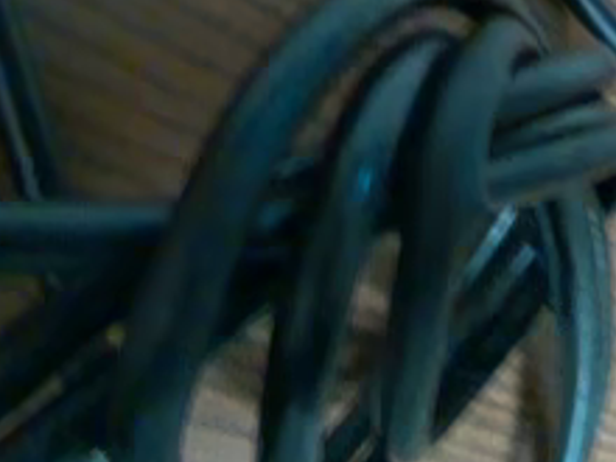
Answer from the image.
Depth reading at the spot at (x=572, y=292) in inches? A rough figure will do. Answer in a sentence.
The spot at (x=572, y=292) has a depth from the camera of 6 inches.
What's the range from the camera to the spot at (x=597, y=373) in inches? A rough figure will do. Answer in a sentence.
From the viewpoint of this photo, the spot at (x=597, y=373) is 6 inches away.
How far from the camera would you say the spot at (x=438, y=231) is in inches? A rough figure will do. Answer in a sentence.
Measured from the camera, the spot at (x=438, y=231) is 3 inches away.
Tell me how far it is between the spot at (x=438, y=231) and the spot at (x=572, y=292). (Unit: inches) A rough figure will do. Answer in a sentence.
The estimated distance from the spot at (x=572, y=292) to the spot at (x=438, y=231) is 3 inches.
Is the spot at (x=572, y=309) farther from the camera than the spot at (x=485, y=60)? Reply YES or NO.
YES
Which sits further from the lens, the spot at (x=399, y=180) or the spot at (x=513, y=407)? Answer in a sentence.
When the spot at (x=513, y=407) and the spot at (x=399, y=180) are compared by camera distance, the farther is the spot at (x=513, y=407).
